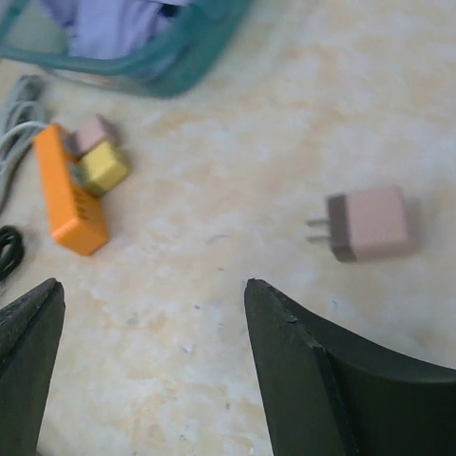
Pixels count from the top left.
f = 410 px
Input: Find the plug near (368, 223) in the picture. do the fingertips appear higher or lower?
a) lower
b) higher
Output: a)
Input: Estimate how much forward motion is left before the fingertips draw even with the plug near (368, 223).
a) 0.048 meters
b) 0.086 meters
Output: b)
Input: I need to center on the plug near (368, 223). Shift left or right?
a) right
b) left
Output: a)
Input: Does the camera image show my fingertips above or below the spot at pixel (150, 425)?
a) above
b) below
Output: a)
